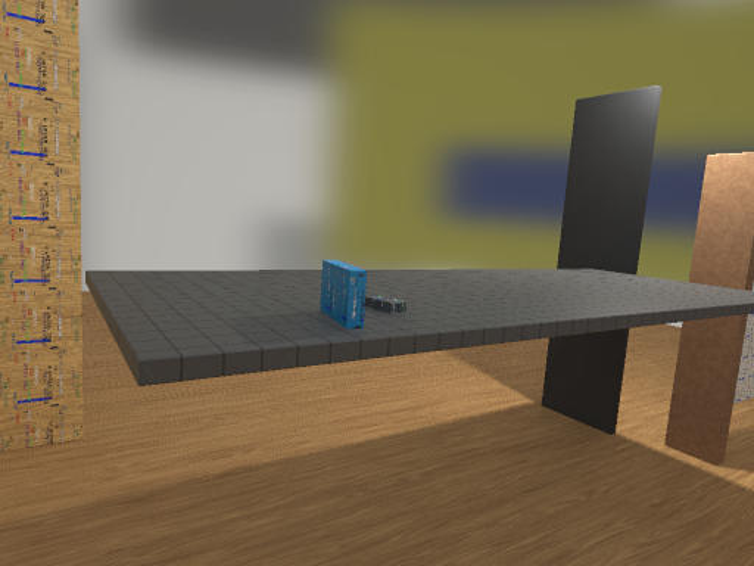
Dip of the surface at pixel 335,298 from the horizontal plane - 90°
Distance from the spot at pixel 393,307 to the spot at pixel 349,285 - 17cm
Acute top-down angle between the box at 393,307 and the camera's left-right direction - 48°
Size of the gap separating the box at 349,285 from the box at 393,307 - 7cm
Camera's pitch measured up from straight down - 82°
